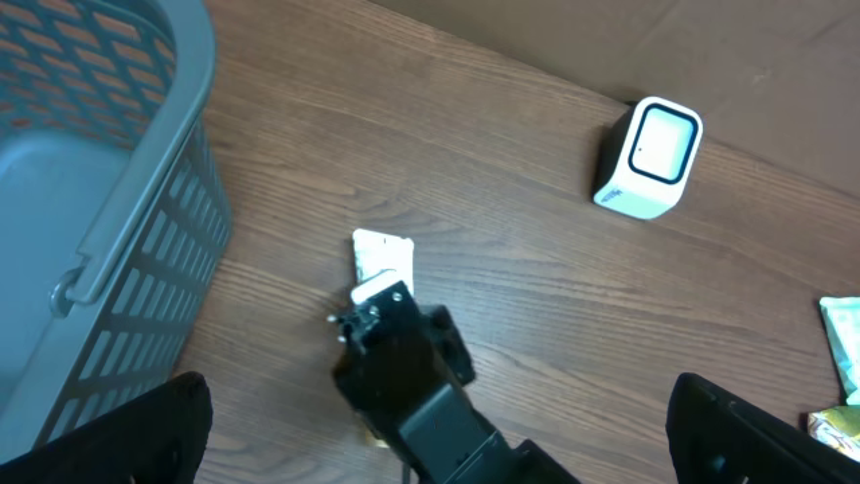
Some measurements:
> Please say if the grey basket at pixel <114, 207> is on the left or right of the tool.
left
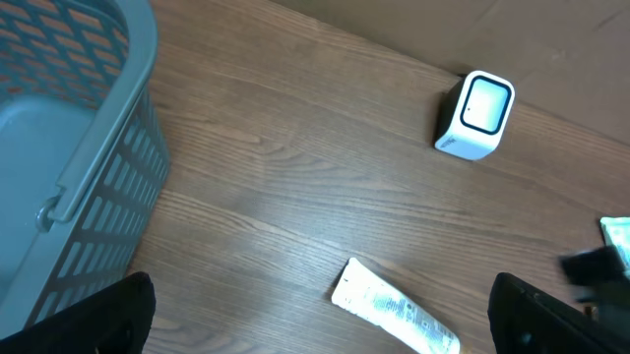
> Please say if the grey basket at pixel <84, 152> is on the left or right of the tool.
left
